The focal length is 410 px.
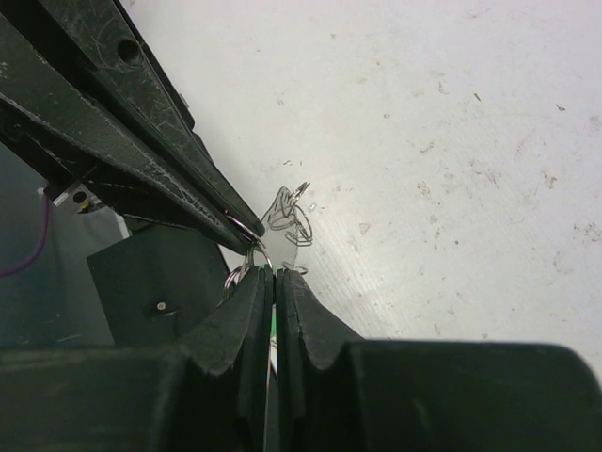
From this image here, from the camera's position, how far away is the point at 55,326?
15.94 inches

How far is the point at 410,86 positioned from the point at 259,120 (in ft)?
0.61

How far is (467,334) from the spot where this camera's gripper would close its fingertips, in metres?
0.31

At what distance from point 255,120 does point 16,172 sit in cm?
29.3

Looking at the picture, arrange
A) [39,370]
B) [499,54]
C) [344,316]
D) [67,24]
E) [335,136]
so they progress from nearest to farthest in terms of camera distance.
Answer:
1. [39,370]
2. [67,24]
3. [344,316]
4. [335,136]
5. [499,54]

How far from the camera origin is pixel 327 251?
1.398 ft

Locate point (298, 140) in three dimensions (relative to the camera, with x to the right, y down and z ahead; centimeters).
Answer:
(-0.3, -9.8, 47.3)

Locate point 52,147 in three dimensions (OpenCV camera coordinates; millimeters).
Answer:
(-97, -31, 154)

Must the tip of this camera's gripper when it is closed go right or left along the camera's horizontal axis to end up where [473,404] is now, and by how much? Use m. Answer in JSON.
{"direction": "right", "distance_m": 0.023}

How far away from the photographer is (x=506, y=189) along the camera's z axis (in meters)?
0.45

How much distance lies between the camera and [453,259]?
421 mm

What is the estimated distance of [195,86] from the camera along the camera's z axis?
50.4cm

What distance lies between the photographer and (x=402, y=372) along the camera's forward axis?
0.03m

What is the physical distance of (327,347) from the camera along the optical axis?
0.251 feet

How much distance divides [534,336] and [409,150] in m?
0.23

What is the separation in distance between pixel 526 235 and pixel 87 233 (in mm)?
466

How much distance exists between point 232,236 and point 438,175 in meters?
0.35

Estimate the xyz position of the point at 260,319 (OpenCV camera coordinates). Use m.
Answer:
(-0.011, 0.024, 0.105)

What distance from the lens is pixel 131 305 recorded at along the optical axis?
0.41 m

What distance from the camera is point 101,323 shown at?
405 mm

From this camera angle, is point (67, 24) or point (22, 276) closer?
point (67, 24)

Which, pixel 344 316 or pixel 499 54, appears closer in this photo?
pixel 344 316

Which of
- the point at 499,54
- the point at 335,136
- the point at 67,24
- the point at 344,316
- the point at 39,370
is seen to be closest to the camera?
the point at 39,370

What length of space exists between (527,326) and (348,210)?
204 mm

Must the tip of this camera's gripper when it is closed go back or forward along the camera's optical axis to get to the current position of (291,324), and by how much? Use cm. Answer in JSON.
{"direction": "back", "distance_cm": 5.7}

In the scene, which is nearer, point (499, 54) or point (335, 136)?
point (335, 136)

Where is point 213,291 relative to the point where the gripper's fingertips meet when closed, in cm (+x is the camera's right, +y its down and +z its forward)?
(-7.8, 4.9, 26.4)
